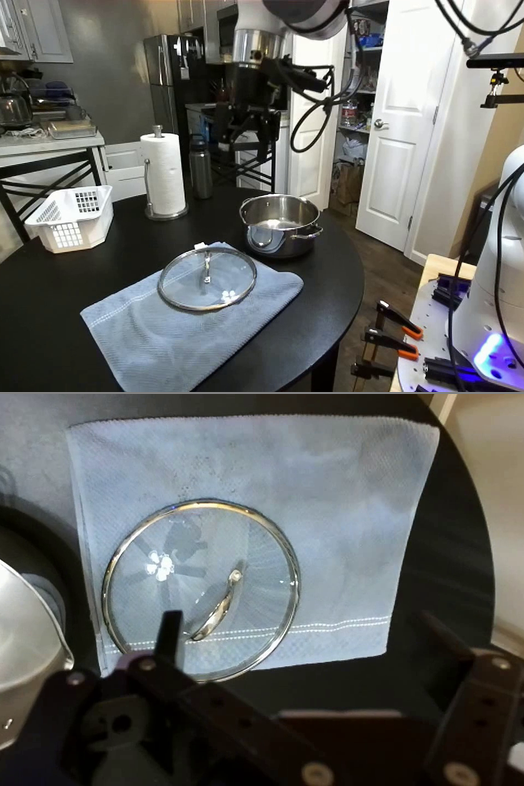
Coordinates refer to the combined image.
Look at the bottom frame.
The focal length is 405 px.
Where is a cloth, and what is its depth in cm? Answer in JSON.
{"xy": [338, 522], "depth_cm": 51.9}
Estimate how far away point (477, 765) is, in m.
0.070
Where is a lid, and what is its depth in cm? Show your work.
Location: (195, 596)
Edges: (115, 552), (293, 621)
Span in the image = √((293 - 115)² + (621 - 552)²) = 191 px
True span ≈ 25.4 cm
Depth = focal length · true span / span in the image = 405 · 25.4 / 191 = 53.9 cm
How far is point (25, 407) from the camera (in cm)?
41.4
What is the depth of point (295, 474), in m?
0.482
